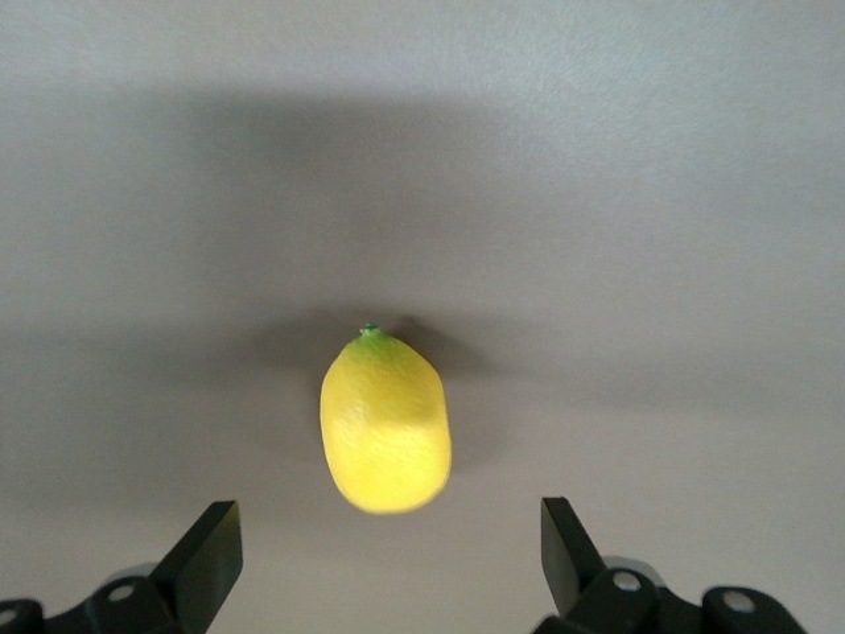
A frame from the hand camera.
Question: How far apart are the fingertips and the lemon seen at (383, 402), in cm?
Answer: 5.7 cm from the fingertips.

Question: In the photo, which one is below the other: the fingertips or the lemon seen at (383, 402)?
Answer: In the photo, the fingertips are below the lemon seen at (383, 402).

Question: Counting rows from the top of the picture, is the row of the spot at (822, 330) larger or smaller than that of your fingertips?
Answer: The row number is smaller for the spot at (822, 330).

